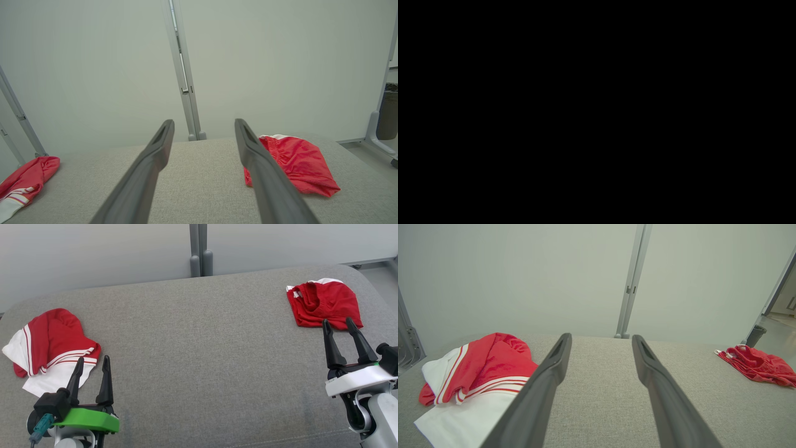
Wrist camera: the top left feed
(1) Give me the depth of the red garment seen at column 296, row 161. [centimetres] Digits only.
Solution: 28.7
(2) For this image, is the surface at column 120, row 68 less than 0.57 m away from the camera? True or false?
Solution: False.
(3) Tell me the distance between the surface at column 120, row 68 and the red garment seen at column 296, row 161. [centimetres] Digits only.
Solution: 76.4
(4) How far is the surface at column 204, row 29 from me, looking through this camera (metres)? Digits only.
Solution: 0.656
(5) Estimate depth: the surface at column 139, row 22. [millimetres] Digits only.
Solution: 651
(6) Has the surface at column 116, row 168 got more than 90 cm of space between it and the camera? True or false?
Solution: False.
